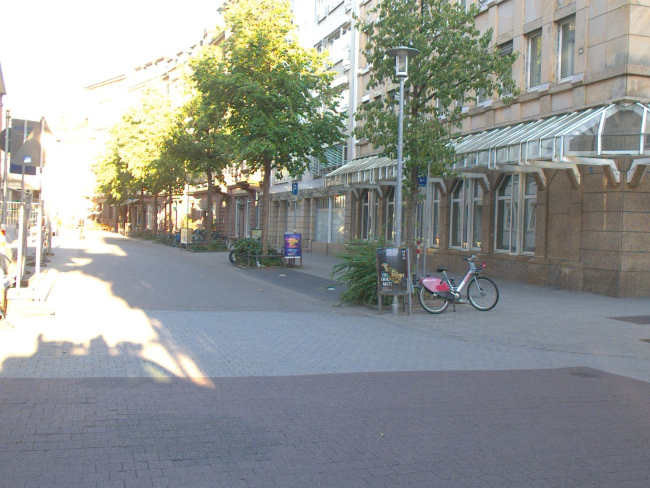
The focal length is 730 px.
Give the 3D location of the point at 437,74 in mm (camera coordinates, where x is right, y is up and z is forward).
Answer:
(2349, 3369, 15217)

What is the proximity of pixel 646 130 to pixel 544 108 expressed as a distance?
4.37 meters

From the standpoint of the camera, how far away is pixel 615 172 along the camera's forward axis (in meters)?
16.9

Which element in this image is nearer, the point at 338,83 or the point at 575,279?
the point at 575,279

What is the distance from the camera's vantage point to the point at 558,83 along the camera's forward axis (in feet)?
64.0

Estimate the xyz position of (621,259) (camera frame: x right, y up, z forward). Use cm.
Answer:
(686, -34, 1690)

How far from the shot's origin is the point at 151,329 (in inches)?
430

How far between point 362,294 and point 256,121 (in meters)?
12.2

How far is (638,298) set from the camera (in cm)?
1623

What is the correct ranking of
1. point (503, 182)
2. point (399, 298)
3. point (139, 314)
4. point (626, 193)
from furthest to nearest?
1. point (503, 182)
2. point (626, 193)
3. point (399, 298)
4. point (139, 314)

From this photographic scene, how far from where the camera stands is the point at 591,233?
17.9 metres

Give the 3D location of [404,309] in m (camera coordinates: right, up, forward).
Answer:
(1.62, -1.26, 14.80)

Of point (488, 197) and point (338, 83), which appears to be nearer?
point (488, 197)

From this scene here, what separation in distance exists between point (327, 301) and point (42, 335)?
7994 mm

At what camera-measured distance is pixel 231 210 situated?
191 feet

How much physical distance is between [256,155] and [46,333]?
17455 mm

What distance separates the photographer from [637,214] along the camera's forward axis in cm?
1690

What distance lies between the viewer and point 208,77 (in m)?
27.7

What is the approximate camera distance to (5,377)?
7.09m

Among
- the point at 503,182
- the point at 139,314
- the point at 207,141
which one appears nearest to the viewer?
the point at 139,314

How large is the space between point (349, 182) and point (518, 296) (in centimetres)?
1425

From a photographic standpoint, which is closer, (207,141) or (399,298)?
(399,298)

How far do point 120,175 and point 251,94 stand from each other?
135 ft
